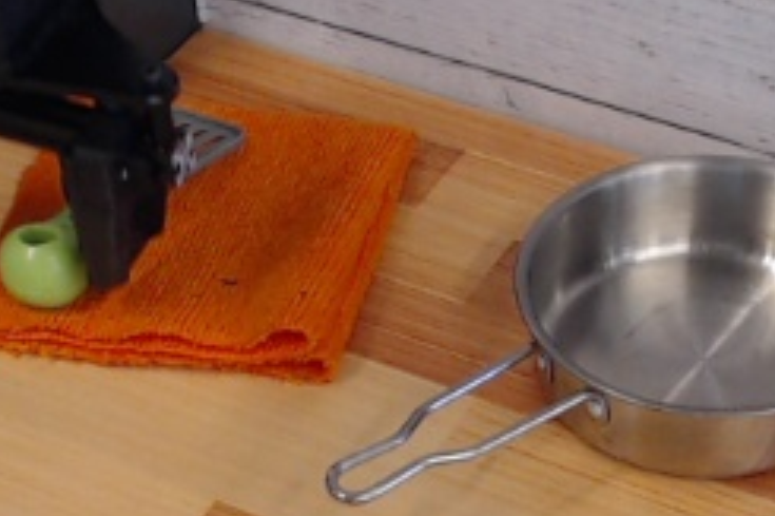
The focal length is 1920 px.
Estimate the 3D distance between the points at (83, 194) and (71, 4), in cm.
4.6
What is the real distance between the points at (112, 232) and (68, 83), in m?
0.042
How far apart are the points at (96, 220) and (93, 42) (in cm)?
4.3
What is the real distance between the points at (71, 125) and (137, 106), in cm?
2.7
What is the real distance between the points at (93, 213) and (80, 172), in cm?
1.4
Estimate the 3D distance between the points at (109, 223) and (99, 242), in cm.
1.0
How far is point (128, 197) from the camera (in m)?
0.468
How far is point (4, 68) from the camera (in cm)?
44.8
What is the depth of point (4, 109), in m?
0.469
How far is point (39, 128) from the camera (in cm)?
46.8
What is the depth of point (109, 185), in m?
0.461
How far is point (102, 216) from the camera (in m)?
0.471
